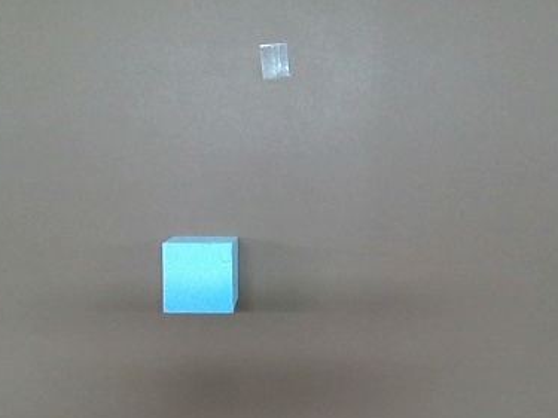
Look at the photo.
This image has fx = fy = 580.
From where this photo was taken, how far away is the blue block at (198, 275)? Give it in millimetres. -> 482 millimetres
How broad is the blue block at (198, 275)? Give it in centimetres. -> 6.3 centimetres
